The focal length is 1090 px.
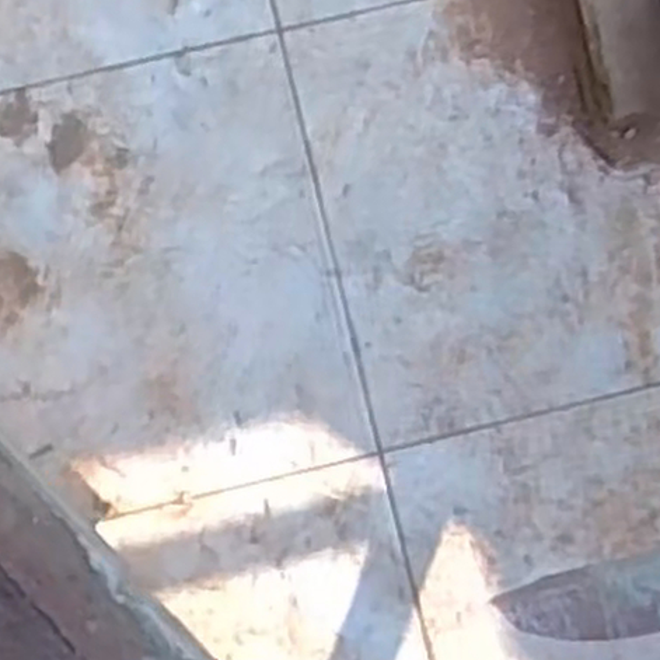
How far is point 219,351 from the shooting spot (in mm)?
1001

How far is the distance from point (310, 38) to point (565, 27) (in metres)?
0.228

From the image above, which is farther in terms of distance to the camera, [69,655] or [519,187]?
[519,187]

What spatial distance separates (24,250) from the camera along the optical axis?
3.235 feet

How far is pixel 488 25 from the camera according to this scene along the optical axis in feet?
3.225

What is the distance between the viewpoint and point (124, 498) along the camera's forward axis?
0.998 metres

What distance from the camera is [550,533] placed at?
101.8 centimetres

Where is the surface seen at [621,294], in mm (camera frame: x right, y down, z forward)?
(263, -33, 998)

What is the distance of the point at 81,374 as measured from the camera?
0.989 m

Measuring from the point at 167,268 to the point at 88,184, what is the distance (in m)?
0.105

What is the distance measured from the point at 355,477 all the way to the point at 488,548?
137mm

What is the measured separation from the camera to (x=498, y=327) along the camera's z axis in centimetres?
100.4

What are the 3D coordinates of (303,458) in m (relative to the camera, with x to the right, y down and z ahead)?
(-0.025, 0.116, 1.003)

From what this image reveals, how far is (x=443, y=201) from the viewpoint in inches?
39.22

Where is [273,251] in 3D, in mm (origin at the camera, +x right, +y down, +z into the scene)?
(-51, -72, 998)

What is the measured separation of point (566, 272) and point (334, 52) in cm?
29.1

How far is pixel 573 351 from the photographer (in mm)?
1000

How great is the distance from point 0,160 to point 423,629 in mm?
574

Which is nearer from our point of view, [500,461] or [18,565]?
[18,565]

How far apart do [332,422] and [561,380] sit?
0.689 ft
